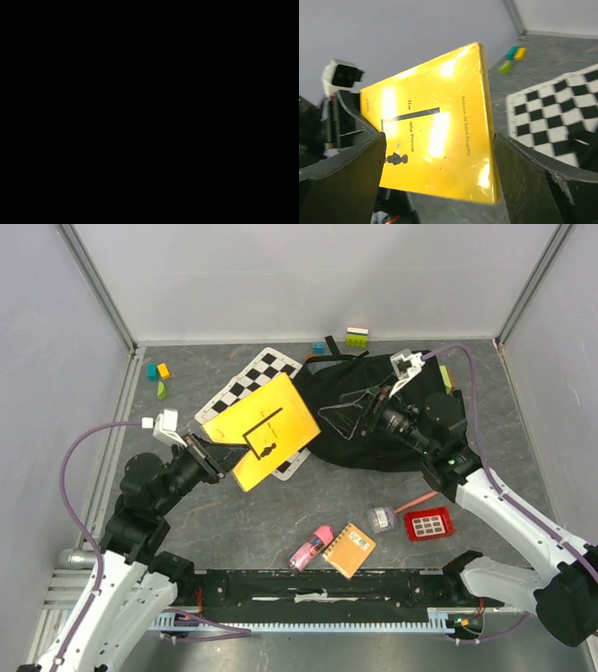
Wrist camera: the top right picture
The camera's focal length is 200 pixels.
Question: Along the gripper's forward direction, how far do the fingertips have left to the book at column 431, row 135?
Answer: ~36 mm

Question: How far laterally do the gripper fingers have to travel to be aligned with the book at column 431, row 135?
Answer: left: 9 mm

